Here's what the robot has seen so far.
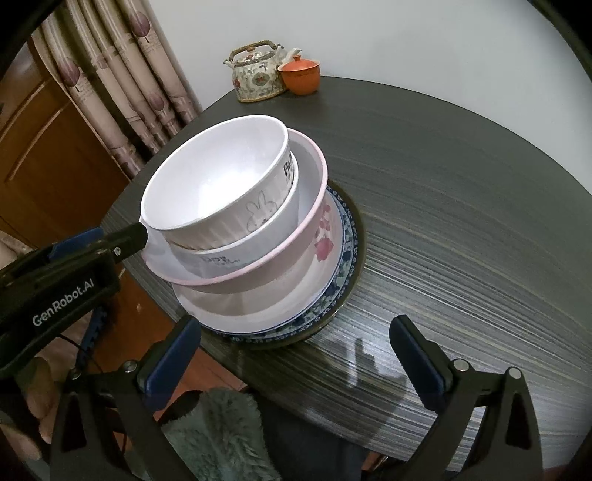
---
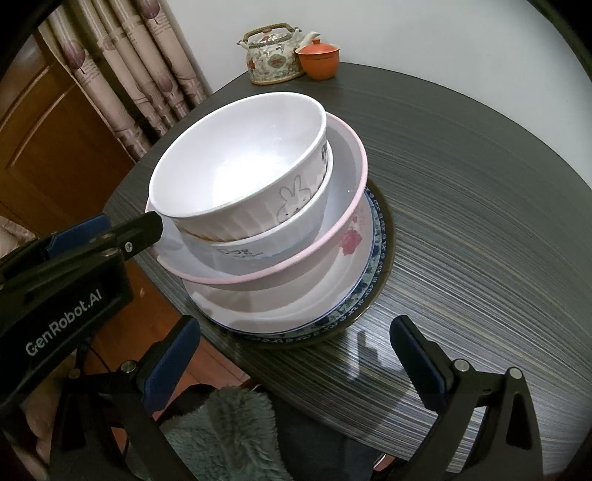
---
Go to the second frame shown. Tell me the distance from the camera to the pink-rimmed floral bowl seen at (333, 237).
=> The pink-rimmed floral bowl seen at (333, 237) sits about 4.0 inches away.
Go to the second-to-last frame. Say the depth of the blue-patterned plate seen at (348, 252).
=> Depth: 7.5 inches.
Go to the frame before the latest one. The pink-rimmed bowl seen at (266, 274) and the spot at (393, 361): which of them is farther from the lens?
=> The spot at (393, 361) is the farther one.
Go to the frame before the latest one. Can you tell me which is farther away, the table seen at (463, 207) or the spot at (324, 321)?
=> The table seen at (463, 207) is further.
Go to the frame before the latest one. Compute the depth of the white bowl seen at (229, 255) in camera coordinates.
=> That's 4.9 inches.
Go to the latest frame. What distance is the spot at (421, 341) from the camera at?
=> I'd estimate 3.2 inches.
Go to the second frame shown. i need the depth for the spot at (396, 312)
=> Depth: 6.9 inches.
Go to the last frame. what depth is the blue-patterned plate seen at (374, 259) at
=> Maybe 6.7 inches.
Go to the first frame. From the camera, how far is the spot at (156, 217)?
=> About 5.5 inches from the camera.
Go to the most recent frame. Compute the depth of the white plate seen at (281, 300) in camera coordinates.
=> Depth: 7.1 inches.
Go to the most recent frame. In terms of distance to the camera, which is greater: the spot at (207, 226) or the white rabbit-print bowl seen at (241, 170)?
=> The white rabbit-print bowl seen at (241, 170) is deeper.
